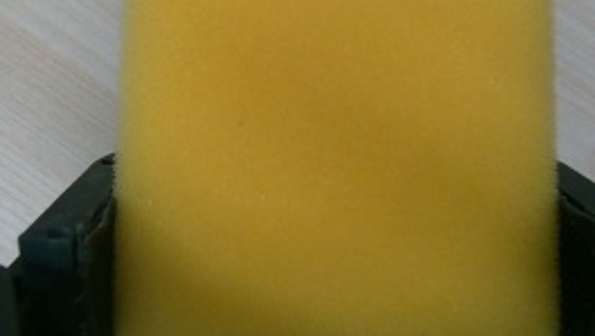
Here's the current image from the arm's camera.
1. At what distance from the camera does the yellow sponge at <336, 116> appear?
7.5 cm
